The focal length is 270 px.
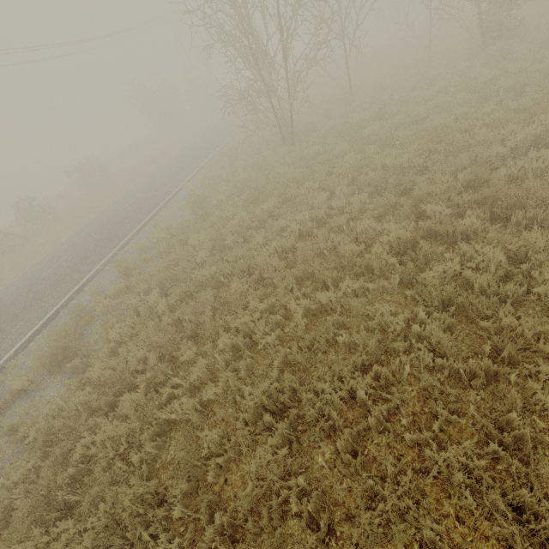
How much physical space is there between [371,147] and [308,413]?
8.79 meters

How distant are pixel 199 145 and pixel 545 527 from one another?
25.4m

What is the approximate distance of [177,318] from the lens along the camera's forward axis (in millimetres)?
6660

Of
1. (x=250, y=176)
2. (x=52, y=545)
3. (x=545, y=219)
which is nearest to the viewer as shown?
(x=52, y=545)

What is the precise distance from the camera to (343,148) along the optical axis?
9.80 m

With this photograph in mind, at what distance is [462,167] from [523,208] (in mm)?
2323

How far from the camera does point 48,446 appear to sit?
17.5ft

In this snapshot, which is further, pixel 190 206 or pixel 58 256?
pixel 58 256

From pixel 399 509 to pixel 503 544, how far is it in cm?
86

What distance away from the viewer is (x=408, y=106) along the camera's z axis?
430 inches

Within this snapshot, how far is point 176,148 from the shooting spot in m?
28.6

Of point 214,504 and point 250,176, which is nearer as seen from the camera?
point 214,504

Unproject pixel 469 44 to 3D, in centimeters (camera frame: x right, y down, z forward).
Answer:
(993, -1172, 1397)

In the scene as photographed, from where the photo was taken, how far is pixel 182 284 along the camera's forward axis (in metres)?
6.80

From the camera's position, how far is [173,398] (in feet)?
16.7

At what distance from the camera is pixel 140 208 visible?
14680 mm

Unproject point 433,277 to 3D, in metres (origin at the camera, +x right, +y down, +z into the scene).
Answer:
(2.47, 0.05, 4.25)

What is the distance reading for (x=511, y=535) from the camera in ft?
7.60

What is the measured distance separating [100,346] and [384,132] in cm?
1126

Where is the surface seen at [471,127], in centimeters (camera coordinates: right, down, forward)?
(550, -411, 767)

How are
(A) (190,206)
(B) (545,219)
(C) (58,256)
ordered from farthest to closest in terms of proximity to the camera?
1. (C) (58,256)
2. (A) (190,206)
3. (B) (545,219)

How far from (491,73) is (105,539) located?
1551 cm

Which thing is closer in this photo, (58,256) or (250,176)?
(250,176)
